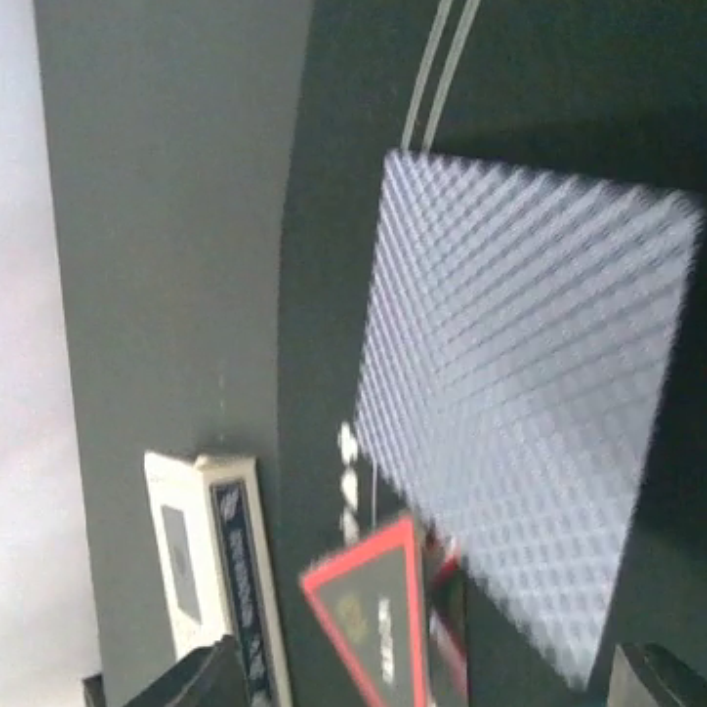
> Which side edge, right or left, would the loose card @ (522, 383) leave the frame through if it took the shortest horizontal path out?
right
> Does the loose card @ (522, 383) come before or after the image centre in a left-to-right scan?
after
